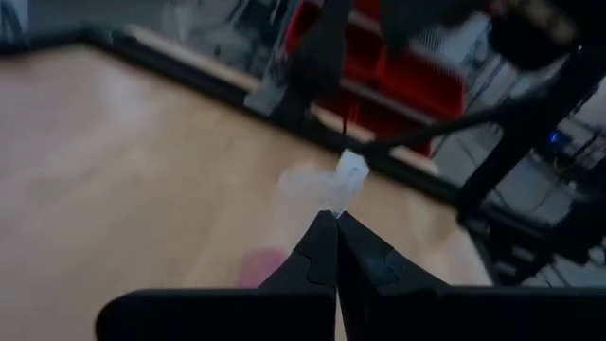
Query: Along the camera's viewing axis, how much farther is point (408, 215) than point (91, 247)? A rough figure will do.
Result: 247 millimetres
Query: What depth would a depth sensor at the camera report for point (14, 171)? A rough figure will do.
Result: 270 millimetres
Query: For my depth test, please say which of point (579, 175) and point (428, 116) is the farther object.
Result: point (579, 175)
Query: Check which of point (292, 160) and point (432, 168) is farther from the camera.
Result: point (432, 168)
Query: Straight-line distance, point (579, 175) to point (408, 215)? A rough figure will do.
Result: 5493 millimetres
Query: What distance separates point (292, 160) from point (91, 247)? A rough figure will do.
Result: 290 millimetres
